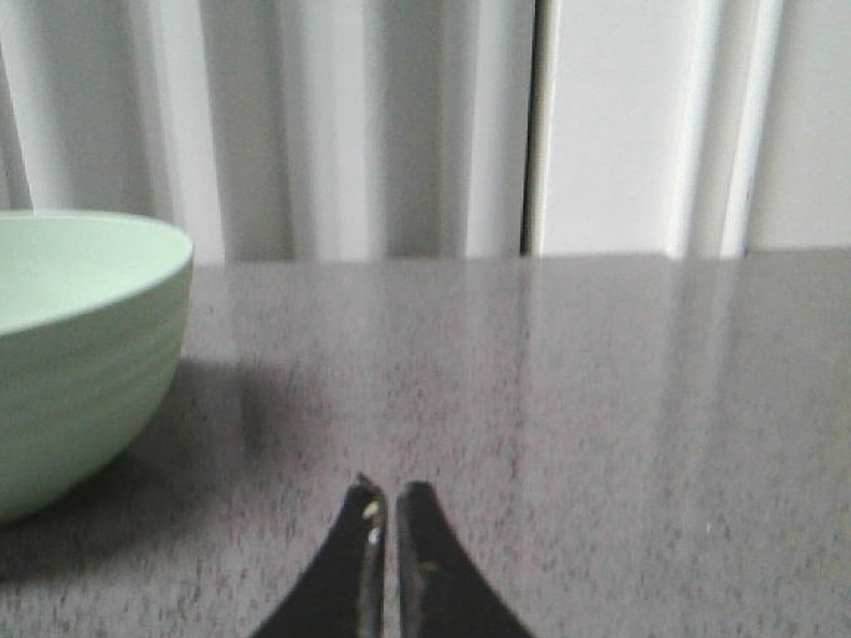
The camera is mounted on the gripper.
1. How big is the gap between the gripper tips and the green bowl @ [38, 410] in mm?
159mm.
